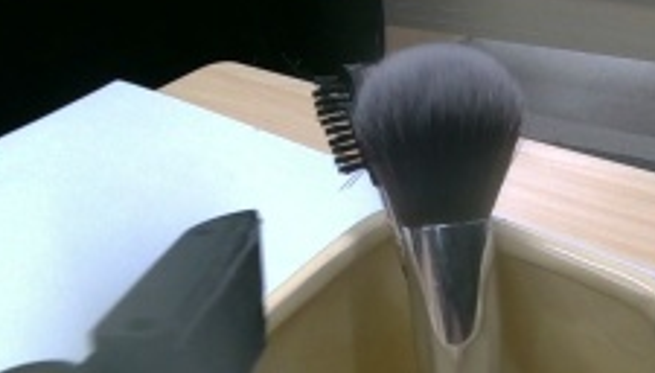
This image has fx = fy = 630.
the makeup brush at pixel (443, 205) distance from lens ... 5.1 inches.
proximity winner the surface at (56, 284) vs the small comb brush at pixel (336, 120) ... The small comb brush at pixel (336, 120).
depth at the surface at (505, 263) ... 5.7 inches.
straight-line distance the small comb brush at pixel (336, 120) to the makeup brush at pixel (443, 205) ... 1.4 inches.
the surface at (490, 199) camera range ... 5.2 inches.
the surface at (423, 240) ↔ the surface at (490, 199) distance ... 0.7 inches.
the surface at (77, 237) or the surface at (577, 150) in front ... The surface at (77, 237).
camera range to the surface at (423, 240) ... 5.2 inches.
